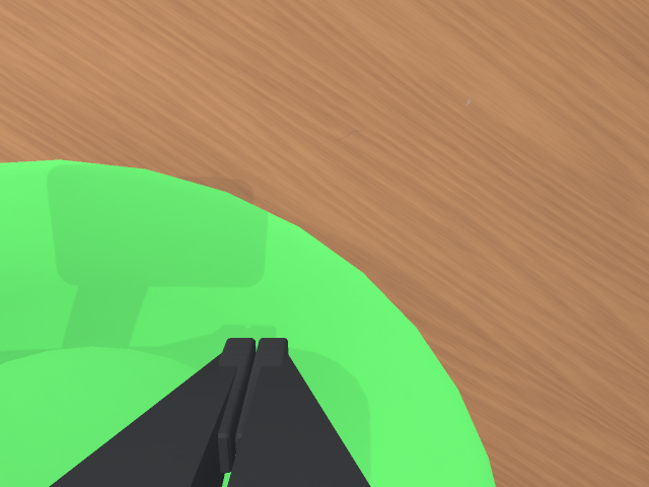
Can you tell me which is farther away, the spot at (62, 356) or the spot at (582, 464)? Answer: the spot at (582, 464)
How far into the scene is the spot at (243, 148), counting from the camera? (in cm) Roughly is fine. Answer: 13 centimeters
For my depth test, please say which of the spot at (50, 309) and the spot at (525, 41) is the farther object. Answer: the spot at (525, 41)
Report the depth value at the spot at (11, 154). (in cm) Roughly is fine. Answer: 13 centimeters
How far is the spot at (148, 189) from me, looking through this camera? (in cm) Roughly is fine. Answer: 11 centimeters
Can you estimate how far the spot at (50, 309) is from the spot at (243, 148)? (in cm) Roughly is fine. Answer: 6 centimeters
